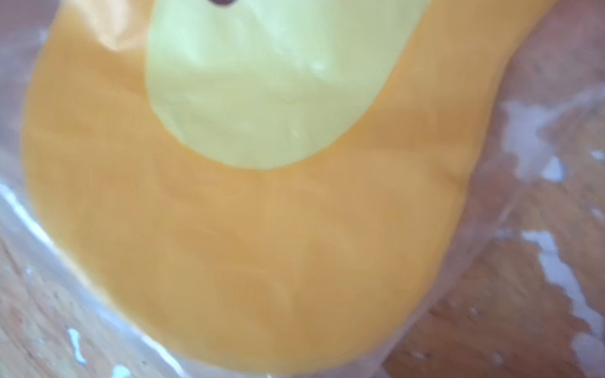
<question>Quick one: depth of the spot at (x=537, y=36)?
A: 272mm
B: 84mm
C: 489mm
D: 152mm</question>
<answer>B: 84mm</answer>
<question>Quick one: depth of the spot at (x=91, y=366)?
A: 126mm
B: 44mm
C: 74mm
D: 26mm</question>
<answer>A: 126mm</answer>
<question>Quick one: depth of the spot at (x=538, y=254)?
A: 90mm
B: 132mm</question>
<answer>A: 90mm</answer>
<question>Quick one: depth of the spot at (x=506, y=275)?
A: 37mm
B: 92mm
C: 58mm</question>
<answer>B: 92mm</answer>
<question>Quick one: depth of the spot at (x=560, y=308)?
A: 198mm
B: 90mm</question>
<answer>B: 90mm</answer>
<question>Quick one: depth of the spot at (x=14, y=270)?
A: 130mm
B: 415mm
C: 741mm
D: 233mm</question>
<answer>A: 130mm</answer>
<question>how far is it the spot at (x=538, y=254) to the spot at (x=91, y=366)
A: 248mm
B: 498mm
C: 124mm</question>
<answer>C: 124mm</answer>
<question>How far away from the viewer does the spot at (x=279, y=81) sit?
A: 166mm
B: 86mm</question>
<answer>B: 86mm</answer>
